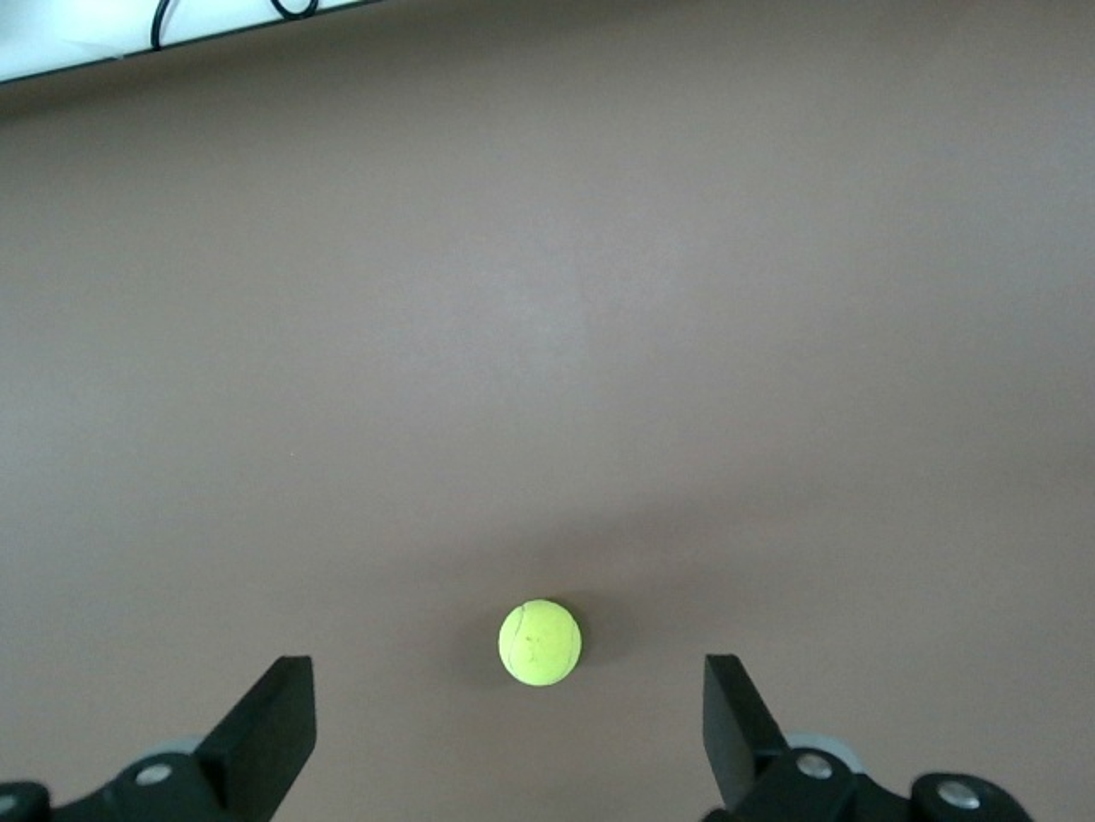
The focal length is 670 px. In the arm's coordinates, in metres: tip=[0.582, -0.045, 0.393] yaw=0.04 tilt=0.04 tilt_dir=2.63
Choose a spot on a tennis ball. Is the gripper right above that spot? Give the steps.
Tennis ball: at (538, 637)
Where the gripper would land: (557, 460)
Error right in the picture ≈ -0.016 m
Error up in the picture ≈ -0.127 m
Picture right, in the arm's axes = (cos(yaw), sin(yaw)) = (cos(0.04), sin(0.04)) = (0.999, 0.040)
Picture up, in the arm's axes = (-sin(yaw), cos(yaw)) = (-0.040, 0.999)
Move = error right × picture right + error up × picture up = -0.016 × (0.999, 0.040) + (-0.127) × (-0.040, 0.999) = (-0.011, -0.128) m
Goal = tip + move = (0.582, -0.045) + (-0.011, -0.128) = (0.571, -0.173) m
Length of the move = √((-0.011)² + (-0.128)²) = 0.128 m
Lined up (within 0.02 m)? 0.128 ≥ 0.02, so no
